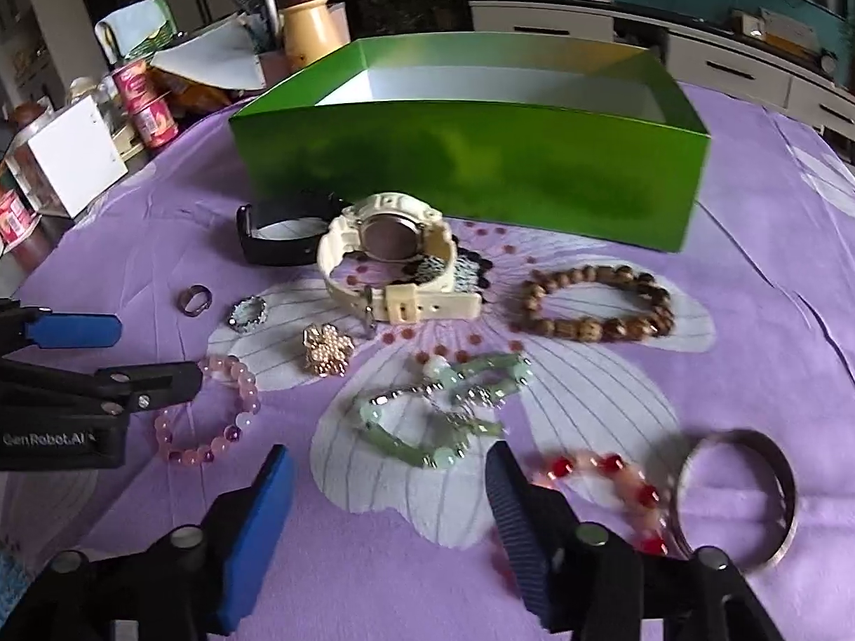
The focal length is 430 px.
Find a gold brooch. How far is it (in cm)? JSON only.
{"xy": [328, 346], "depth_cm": 18.2}
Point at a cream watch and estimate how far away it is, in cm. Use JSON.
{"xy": [397, 265], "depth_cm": 22.7}
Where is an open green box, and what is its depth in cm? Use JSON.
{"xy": [467, 166], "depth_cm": 21.2}
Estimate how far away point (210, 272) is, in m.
0.252
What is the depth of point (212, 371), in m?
0.199
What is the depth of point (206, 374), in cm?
19.8
